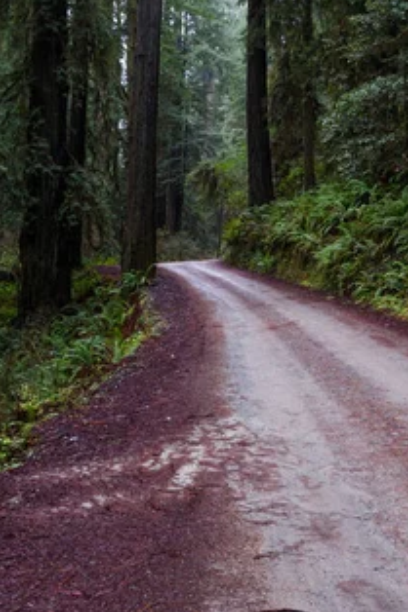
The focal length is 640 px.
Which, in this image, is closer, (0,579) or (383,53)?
(0,579)

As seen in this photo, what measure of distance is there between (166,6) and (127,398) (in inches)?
756

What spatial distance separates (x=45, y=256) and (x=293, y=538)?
946cm

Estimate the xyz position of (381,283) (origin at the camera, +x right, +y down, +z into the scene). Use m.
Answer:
(2.54, -0.35, 9.28)

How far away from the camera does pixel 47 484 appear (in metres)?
3.62

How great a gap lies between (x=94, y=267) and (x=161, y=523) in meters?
14.5

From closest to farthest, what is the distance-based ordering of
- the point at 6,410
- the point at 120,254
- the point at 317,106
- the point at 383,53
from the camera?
1. the point at 6,410
2. the point at 383,53
3. the point at 120,254
4. the point at 317,106

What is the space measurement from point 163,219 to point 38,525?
112 ft

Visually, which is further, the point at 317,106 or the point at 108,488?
the point at 317,106

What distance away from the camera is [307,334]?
7.44 m

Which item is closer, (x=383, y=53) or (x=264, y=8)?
(x=383, y=53)

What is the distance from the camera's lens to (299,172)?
63.8 ft

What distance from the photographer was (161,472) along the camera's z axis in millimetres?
3726

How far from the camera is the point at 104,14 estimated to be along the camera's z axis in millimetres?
11250

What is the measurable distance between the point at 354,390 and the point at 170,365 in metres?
1.99

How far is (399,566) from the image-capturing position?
8.60ft

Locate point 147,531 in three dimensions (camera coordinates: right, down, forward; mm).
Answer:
(-254, 978, 2983)

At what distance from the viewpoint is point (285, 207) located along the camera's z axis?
16253 millimetres

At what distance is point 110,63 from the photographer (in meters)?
11.9

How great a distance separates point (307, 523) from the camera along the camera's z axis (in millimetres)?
3034

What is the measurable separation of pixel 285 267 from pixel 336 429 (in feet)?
31.5

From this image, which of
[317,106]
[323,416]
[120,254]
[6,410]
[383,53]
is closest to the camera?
[323,416]

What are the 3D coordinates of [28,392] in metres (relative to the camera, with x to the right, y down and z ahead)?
(-1.77, 0.85, 6.54)
